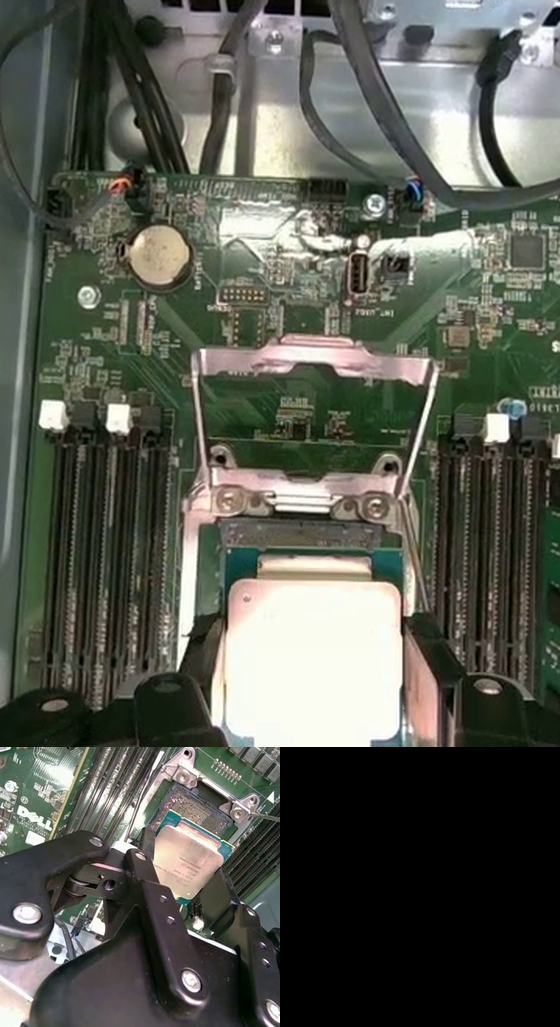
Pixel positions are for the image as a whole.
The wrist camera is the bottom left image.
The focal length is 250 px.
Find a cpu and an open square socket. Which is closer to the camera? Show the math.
Cpu: pixel (186, 860), depth ≈ 14.7 cm
Open square socket: pixel (206, 810), depth ≈ 17.7 cm
Compare the depths: 14.7 < 17.7
Closer: cpu
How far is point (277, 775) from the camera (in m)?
0.159
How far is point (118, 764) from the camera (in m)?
0.161
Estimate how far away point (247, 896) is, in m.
0.220
